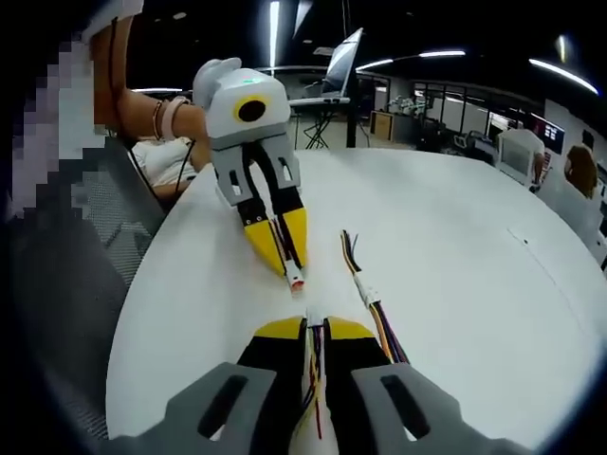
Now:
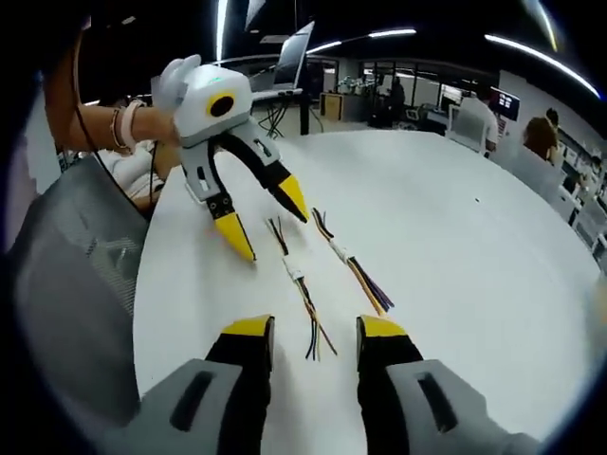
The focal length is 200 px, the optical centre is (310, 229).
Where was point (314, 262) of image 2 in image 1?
[329, 295]
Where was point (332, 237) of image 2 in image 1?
[358, 271]
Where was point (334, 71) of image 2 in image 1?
[385, 90]
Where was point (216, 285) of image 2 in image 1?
[210, 299]
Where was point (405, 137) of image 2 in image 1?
[453, 163]
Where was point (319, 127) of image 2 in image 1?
[365, 142]
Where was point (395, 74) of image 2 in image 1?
[444, 98]
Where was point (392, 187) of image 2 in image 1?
[436, 215]
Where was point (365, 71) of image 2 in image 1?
[416, 92]
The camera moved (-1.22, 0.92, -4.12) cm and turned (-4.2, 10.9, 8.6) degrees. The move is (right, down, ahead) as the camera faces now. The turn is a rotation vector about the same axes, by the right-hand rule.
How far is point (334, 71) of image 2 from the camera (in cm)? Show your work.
Match in image 1: (385, 90)
Lens distortion: too large to triangulate
Depth by eye ≈ 378.9 cm
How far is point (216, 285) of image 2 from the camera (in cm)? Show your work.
Match in image 1: (210, 299)
Lens distortion: too large to triangulate
Depth by eye ≈ 18.3 cm
